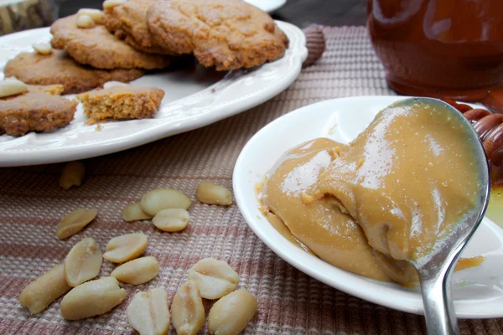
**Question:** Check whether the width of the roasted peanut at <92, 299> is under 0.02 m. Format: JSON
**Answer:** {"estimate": true}

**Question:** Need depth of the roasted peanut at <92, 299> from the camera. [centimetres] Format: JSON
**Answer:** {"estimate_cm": 17.3}

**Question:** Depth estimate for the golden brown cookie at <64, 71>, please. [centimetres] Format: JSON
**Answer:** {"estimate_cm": 26.8}

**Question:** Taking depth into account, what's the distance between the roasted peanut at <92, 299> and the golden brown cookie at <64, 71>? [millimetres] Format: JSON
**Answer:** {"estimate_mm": 127}

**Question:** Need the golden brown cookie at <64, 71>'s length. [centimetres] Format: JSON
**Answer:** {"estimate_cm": 5.7}

